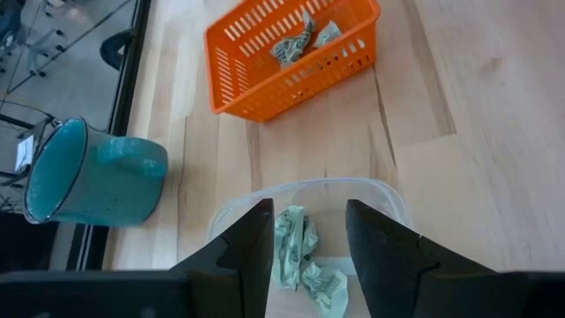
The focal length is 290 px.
> How many millimeters is the teal cup from the camera along each axis? The axes are x right, y down, z forward; give signed x, y, z.
(-178, 9, 272)
